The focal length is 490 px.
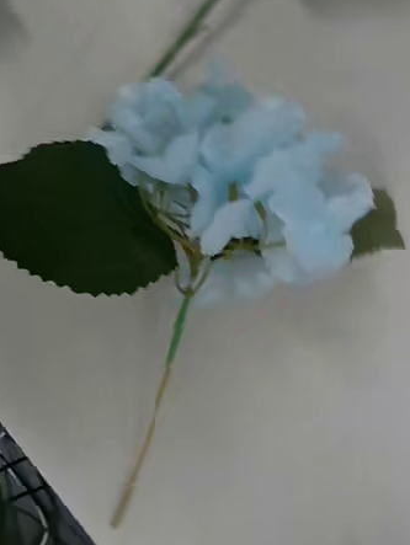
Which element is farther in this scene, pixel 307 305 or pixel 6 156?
pixel 6 156

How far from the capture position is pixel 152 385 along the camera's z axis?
0.329 meters

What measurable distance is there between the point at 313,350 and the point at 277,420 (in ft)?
0.165

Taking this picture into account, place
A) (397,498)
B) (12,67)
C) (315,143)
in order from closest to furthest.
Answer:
(315,143) < (397,498) < (12,67)

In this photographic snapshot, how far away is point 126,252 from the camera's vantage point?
221 mm

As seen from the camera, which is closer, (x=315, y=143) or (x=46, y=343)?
(x=315, y=143)

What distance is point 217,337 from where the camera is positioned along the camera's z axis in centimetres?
30.7

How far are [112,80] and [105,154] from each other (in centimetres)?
10.1

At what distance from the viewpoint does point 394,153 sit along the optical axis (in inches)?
10.02

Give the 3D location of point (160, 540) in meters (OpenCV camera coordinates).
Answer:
(-0.031, 0.186, 0.341)

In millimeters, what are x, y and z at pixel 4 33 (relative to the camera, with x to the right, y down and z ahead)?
(-146, -174, 343)

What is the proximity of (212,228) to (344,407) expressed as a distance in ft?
0.480

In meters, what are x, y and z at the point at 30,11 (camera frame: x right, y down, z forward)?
(-0.124, -0.185, 0.332)

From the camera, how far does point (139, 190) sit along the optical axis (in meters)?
0.238

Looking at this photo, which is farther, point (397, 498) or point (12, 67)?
point (12, 67)

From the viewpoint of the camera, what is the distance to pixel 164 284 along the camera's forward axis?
316 millimetres

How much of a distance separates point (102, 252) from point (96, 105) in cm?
14.9

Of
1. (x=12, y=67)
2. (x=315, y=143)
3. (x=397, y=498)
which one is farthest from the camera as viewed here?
(x=12, y=67)

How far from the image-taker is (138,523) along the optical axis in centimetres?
34.6

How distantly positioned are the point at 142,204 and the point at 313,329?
12.4cm

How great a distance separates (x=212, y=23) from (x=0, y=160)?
185 millimetres

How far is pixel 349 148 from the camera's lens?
0.263 metres

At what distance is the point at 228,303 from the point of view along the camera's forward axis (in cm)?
30.1
